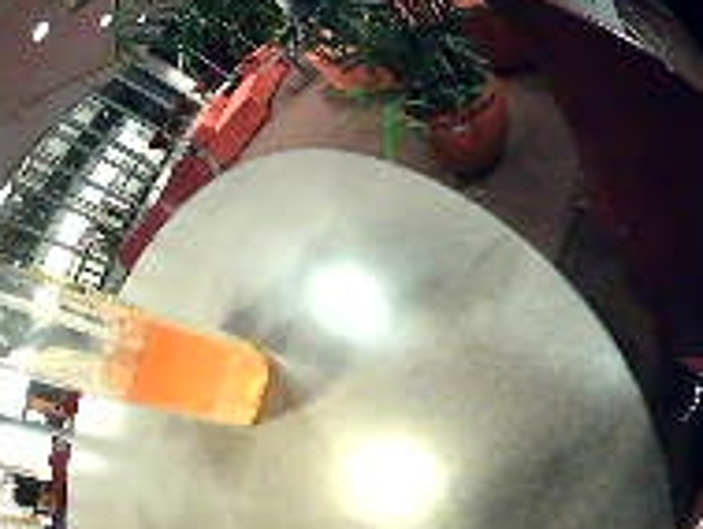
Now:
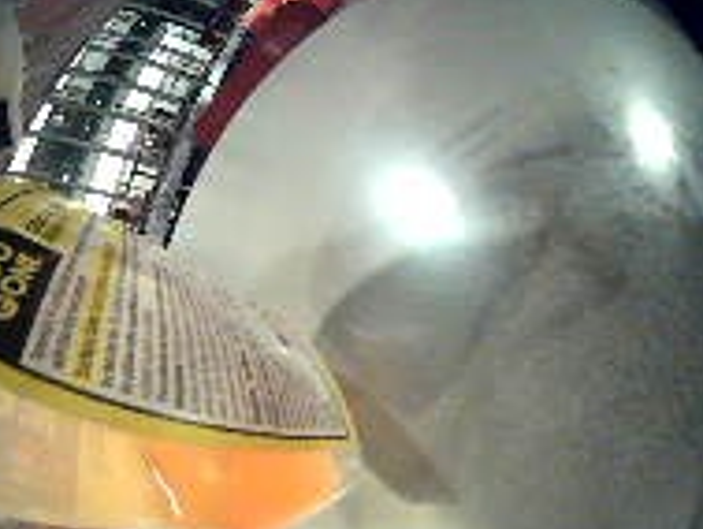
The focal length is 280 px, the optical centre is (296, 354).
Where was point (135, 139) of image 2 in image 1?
[87, 231]
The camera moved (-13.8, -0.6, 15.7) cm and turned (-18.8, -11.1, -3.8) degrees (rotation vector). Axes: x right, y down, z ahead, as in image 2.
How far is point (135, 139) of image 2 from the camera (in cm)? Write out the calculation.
In image 1: (87, 231)
Lens distortion: too large to triangulate
Depth by eye ≈ 337.5 cm
